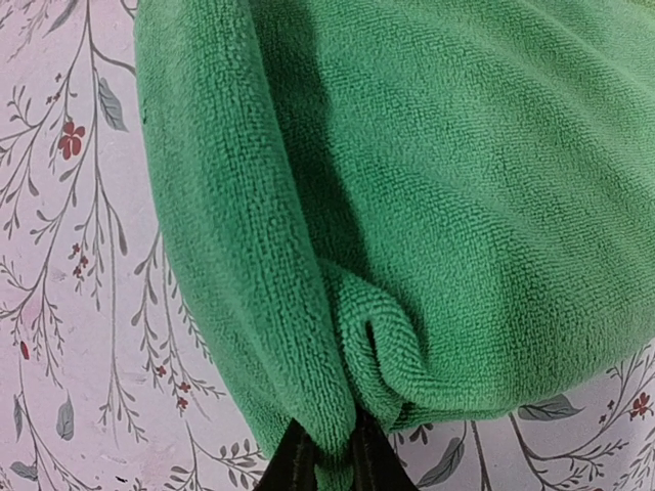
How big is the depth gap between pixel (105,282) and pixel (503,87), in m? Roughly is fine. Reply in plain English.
Relative to pixel (503,87), pixel (105,282) is further back by 0.02 metres.
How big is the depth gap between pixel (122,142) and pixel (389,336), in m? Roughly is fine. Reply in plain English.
Relative to pixel (389,336), pixel (122,142) is further back by 0.03 metres.
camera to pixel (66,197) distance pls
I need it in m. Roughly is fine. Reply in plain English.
From the viewpoint of this photo, pixel (66,197) is 0.11 metres away.
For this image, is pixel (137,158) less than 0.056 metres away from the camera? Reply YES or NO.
NO
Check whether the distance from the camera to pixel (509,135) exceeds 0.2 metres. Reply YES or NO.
NO
